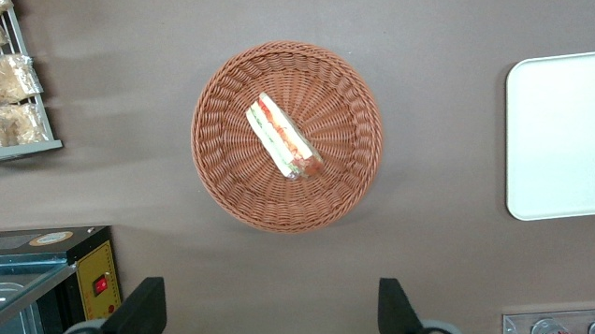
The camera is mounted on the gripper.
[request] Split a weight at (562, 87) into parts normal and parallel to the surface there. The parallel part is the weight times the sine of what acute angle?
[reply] Approx. 0°.
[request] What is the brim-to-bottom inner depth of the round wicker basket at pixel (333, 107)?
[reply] Approx. 0.043 meters.
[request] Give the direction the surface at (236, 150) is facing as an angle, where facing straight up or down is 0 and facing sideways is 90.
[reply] Approx. 1°.
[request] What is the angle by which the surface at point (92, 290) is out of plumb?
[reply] Approx. 1°.
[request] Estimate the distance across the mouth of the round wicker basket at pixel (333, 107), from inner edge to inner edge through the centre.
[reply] Approx. 0.274 meters.
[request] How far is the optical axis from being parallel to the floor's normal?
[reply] Approx. 11°.
